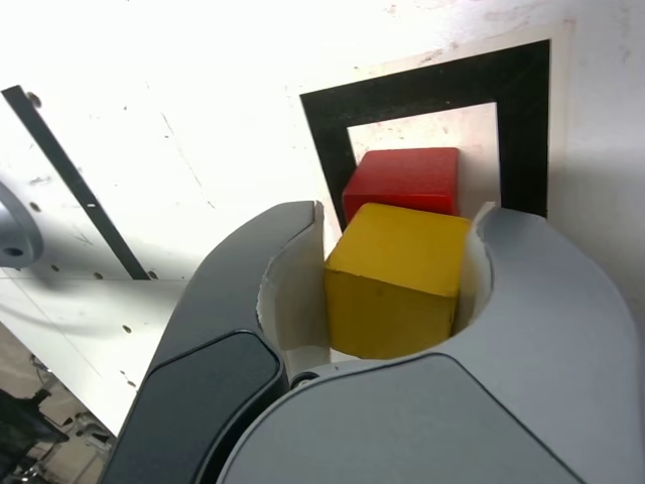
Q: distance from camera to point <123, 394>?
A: That's 47.7 cm.
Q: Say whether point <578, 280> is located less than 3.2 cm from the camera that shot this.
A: nope
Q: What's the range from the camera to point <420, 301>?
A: Approximately 11.0 cm.
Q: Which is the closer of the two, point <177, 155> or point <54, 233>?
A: Point <177, 155>, by the look of it.
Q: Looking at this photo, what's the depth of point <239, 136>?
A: 19.8 cm, roughly.
